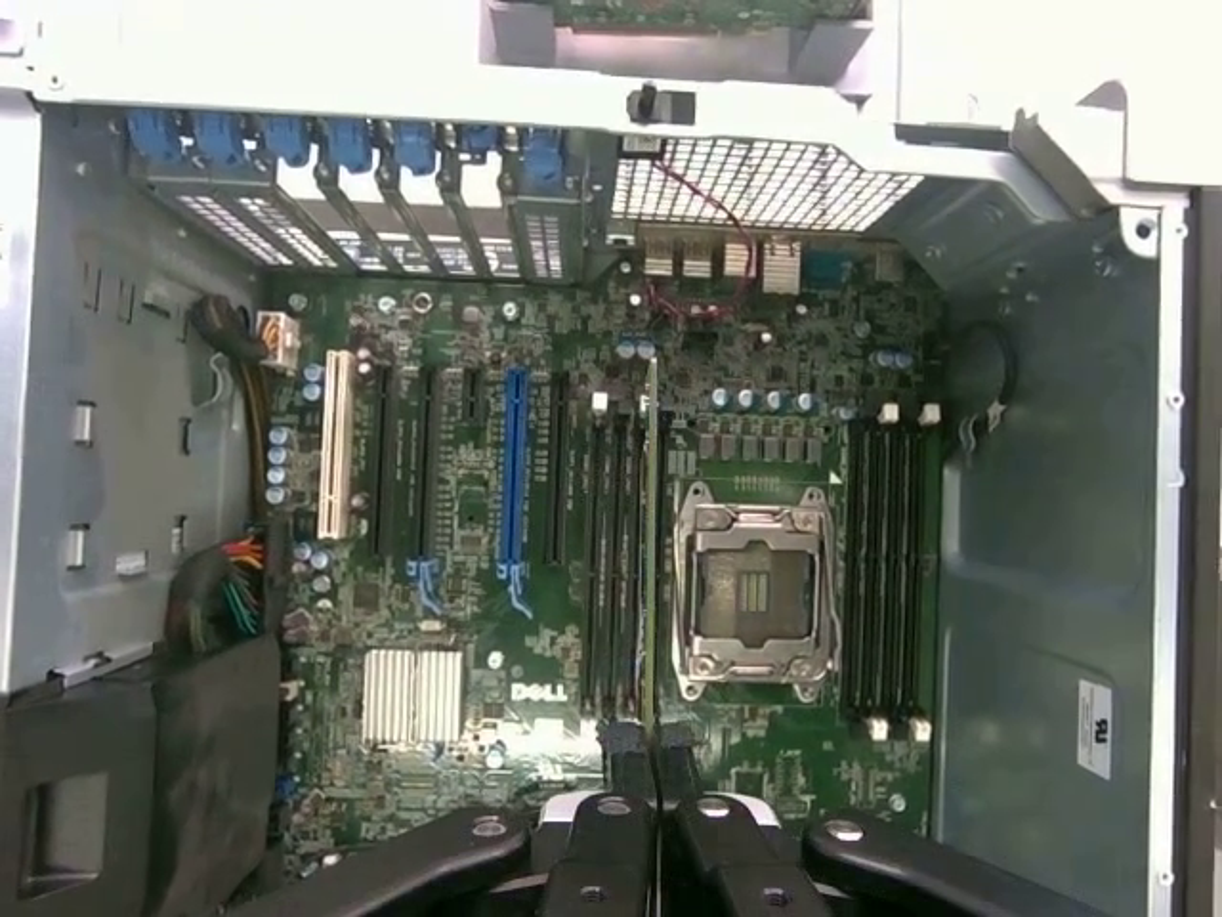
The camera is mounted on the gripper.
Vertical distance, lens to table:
20.8 centimeters
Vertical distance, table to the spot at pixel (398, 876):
12.6 centimeters
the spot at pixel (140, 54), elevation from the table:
0.0 centimeters
